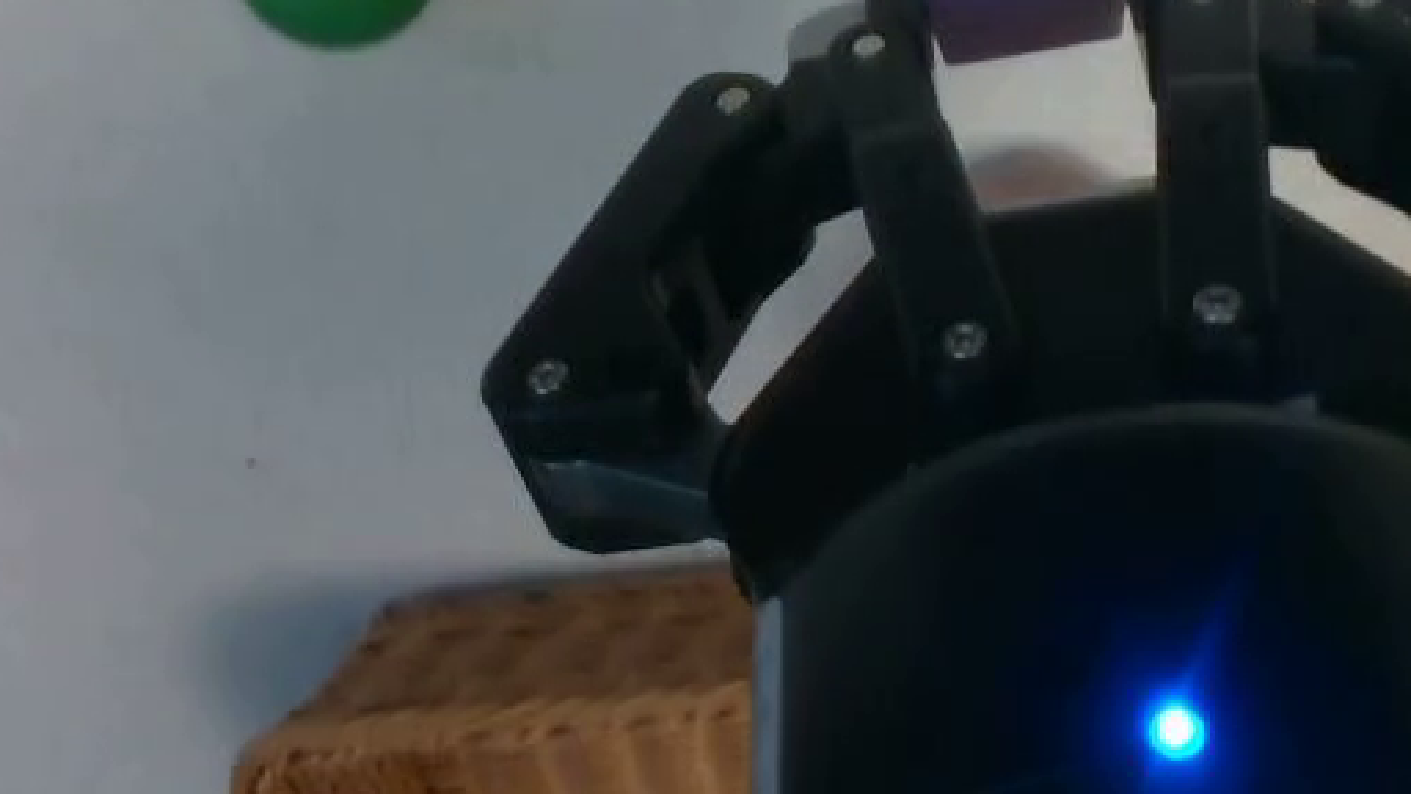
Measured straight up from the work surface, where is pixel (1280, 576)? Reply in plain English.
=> Its height is 10.8 in.
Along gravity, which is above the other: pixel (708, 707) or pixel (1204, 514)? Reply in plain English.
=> Pixel (1204, 514) is higher.
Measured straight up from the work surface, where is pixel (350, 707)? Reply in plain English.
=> Its height is 2.0 in.
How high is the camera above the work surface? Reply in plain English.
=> It's 13.5 in up.
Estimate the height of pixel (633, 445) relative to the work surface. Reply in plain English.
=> It's 9.3 in up.
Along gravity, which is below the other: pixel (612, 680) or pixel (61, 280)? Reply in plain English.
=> It's pixel (61, 280).
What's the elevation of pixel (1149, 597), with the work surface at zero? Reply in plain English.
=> Its height is 10.8 in.
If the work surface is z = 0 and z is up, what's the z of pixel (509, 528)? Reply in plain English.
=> Its height is 0.0 in.
